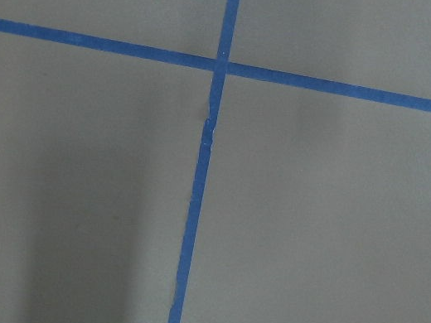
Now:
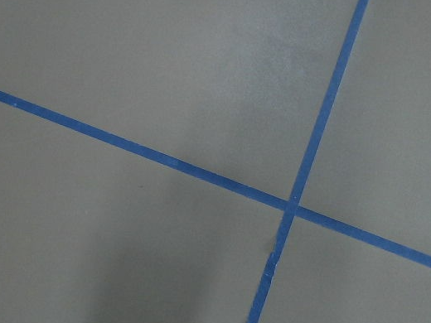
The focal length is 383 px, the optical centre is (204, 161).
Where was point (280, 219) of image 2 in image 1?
[210, 81]
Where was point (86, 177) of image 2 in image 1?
out of view
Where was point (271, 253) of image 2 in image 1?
[206, 120]
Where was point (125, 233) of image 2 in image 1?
[40, 129]
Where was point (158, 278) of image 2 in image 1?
[88, 170]
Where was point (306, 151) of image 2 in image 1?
out of view
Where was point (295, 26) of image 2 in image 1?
out of view
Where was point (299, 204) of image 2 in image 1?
[229, 60]
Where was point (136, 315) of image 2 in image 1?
[73, 213]
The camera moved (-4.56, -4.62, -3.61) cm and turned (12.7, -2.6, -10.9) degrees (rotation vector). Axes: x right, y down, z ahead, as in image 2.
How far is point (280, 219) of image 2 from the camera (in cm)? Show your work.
Same point in image 1: (210, 81)
Lens distortion: small
With the camera's turn undone = (210, 81) rotated by (-12.7, 2.6, 10.9) degrees = (234, 171)
Parallax in y = 171 - 219 = -48 px
Pixels from centre = 171 - 161 = 10 px
Depth = (focal length * move down - pixels from centre * move ahead) / parallax = (383 * (-4.62) - 10 * (-3.61)) / (-48) = (-1769.46 - (-36.1)) / (-48) = -1733.36 / (-48) = 36.1 cm
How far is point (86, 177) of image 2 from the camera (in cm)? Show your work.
Same point in image 1: out of view, so can't triangulate
Estimated depth: about 36.6 cm
